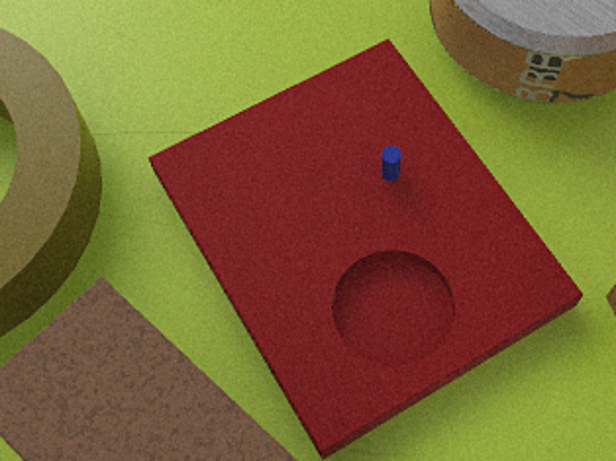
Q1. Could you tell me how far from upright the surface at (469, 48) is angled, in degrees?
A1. 0 deg

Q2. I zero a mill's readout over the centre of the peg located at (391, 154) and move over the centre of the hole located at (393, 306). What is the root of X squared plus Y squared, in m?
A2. 0.05 meters

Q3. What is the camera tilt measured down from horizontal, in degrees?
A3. 64 deg

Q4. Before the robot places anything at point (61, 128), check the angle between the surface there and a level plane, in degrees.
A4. 0 deg

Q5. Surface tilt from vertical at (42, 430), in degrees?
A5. 90 deg

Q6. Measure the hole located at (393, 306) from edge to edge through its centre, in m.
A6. 0.04 meters

